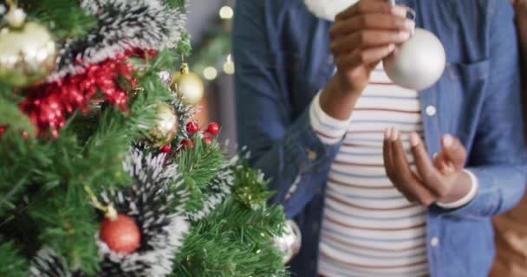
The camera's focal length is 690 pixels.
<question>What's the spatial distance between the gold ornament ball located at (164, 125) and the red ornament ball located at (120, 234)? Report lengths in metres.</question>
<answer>0.180 metres</answer>
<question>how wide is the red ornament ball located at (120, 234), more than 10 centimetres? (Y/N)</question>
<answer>N</answer>
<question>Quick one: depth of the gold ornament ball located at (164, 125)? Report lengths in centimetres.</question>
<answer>100.6 centimetres</answer>
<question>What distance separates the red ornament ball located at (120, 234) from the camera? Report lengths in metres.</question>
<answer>0.904 metres</answer>
